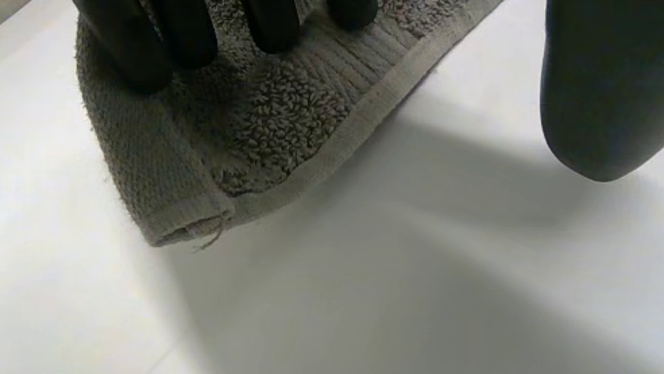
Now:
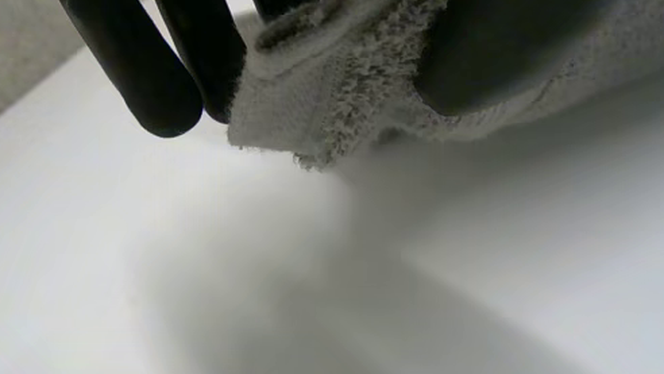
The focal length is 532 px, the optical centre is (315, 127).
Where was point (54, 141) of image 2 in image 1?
[42, 42]
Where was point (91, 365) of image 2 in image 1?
[48, 249]
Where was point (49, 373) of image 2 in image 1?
[2, 261]
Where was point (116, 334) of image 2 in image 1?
[81, 215]
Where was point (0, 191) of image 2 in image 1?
out of view
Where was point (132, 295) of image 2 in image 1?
[104, 173]
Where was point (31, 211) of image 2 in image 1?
[8, 106]
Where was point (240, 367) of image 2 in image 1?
[225, 239]
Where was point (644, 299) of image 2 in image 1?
out of view
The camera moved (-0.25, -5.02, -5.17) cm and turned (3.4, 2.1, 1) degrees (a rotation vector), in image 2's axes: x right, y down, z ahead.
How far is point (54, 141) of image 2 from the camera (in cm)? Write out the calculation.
Match in image 1: (42, 42)
Lens distortion: small
Without the rotation = (42, 42) rotated by (-3.4, -2.1, -1) degrees = (18, 78)
Shift in y = 78 - 141 = -63 px
Pixels from centre = 78 - 127 = -49 px
Depth = (focal length × move down - pixels from centre × move ahead) / shift = (532 × (-5.02) - (-49) × (-5.17)) / (-63) = (-2670.64 - 253.33) / (-63) = -2923.97 / (-63) = 46.4 cm
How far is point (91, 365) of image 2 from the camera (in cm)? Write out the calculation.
Match in image 1: (48, 249)
Lens distortion: small
Without the rotation = (48, 249) rotated by (-3.4, -2.1, -1) degrees = (21, 291)
Shift in y = 291 - 365 = -74 px
Pixels from centre = 291 - 127 = 164 px
Depth = (focal length × move down - pixels from centre × move ahead) / shift = (532 × (-5.02) - 164 × (-5.17)) / (-74) = (-2670.64 - (-847.88)) / (-74) = -1822.76 / (-74) = 24.6 cm
